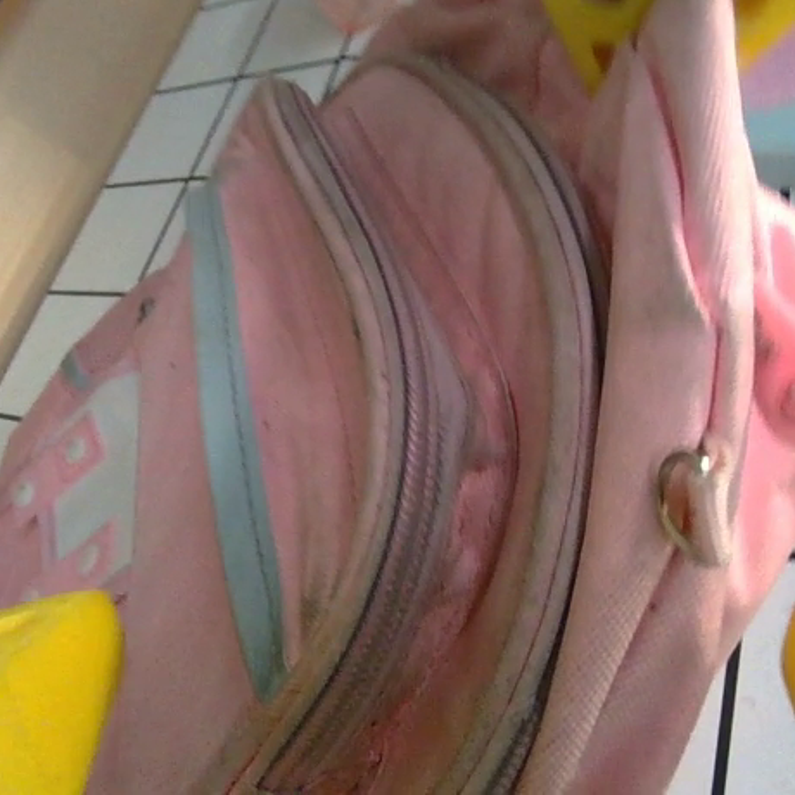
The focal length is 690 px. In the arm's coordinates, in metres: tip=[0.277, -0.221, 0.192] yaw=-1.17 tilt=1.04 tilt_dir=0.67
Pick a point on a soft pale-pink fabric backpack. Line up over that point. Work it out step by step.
Soft pale-pink fabric backpack: at (486, 566)
Spot straight below the gripper: (660, 716)
Offset right in the picture ≈ 0.000 m
Offset up in the picture ≈ 0.012 m
Picture right, in the arm's axes = (cos(yaw), sin(yaw)) = (cos(-1.17), sin(-1.17)) = (0.390, -0.921)
Picture up, in the arm's axes = (-sin(yaw), cos(yaw)) = (0.921, 0.390)
Move = offset right × picture right + offset up × picture up = 0.000 × (0.390, -0.921) + 0.012 × (0.921, 0.390) = (0.011, 0.005) m
Goal = tip + move = (0.277, -0.221) + (0.011, 0.005) = (0.288, -0.216) m
Distance to move = √(0.011² + 0.005²) = 0.012 m
Lined up already (within 0.02 m)? 0.012 < 0.02, so yes
